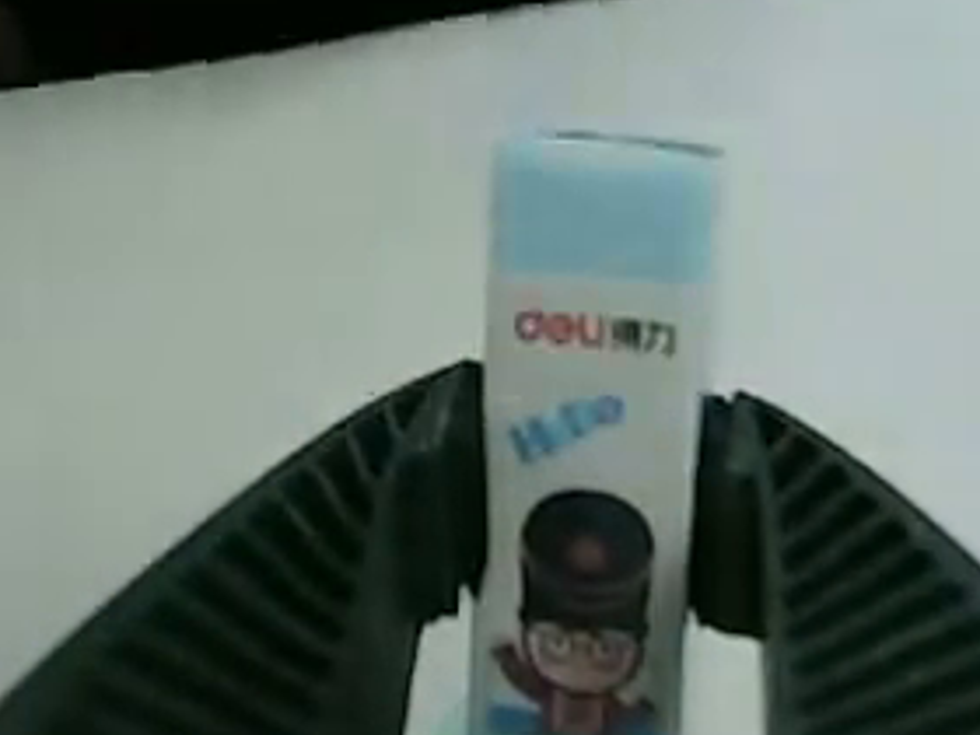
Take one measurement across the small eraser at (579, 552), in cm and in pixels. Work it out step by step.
Actual size ≈ 1.7 cm
Endpoints: (492, 547), (688, 560)
Apparent size = √((688 - 492)² + (560 - 547)²) = 196 px
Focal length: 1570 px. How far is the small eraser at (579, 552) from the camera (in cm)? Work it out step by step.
Depth = focal length · actual size / apparent size = 1570 · 1.7 / 196 = 13.6 cm
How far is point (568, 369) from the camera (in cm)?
13.1
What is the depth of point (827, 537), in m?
0.115
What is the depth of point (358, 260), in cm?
50.8
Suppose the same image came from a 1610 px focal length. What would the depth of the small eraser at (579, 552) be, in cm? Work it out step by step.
Depth = focal length · actual size / apparent size = 1610 · 1.7 / 196 = 14.0 cm
